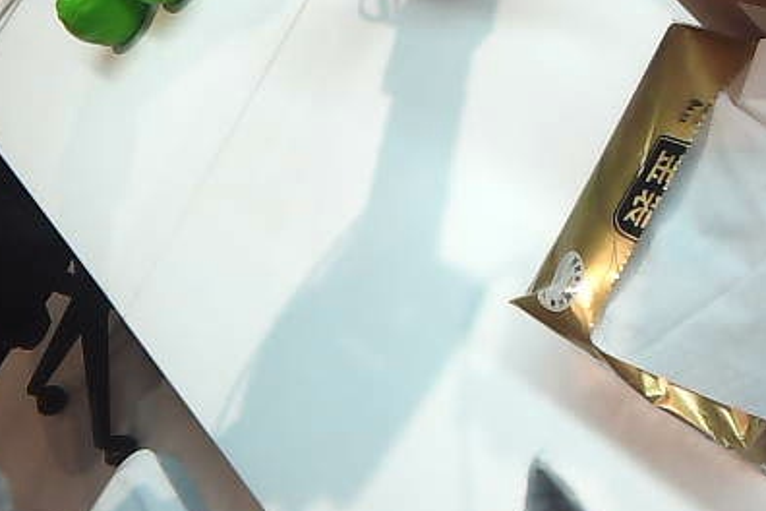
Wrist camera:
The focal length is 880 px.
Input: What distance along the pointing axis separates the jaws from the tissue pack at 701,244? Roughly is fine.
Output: 18 cm.
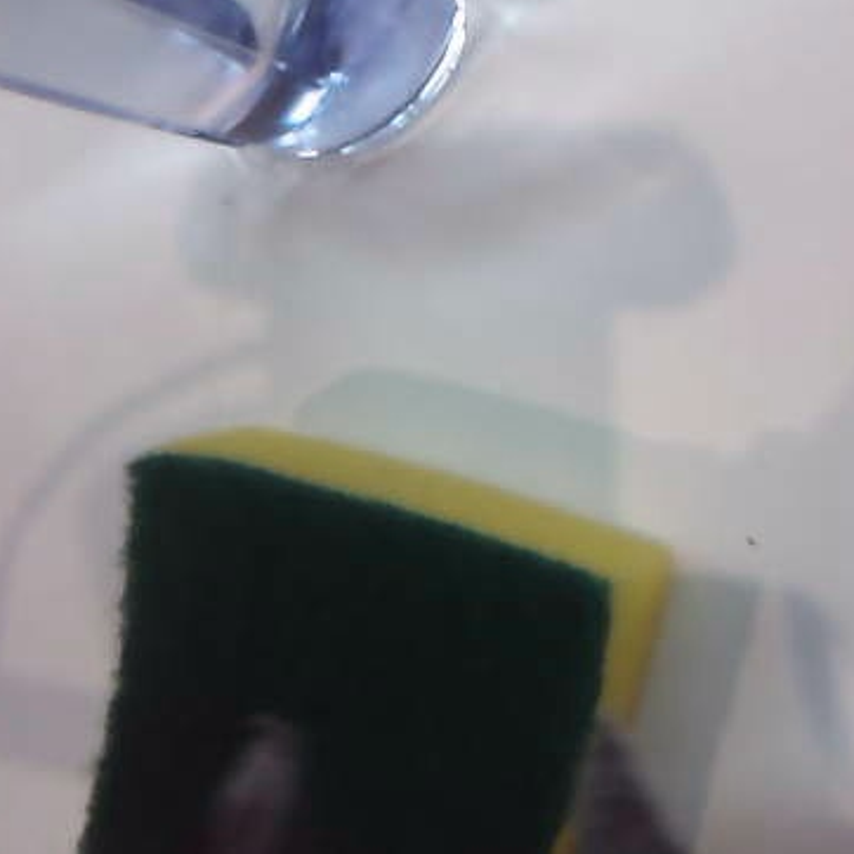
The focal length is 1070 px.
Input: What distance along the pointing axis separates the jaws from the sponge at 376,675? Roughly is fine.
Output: 3 cm.
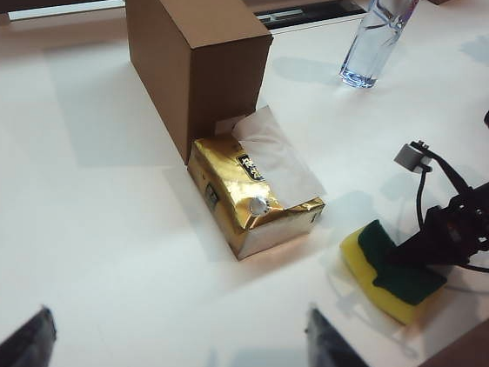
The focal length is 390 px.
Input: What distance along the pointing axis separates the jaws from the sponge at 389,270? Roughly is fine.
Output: 25 cm.
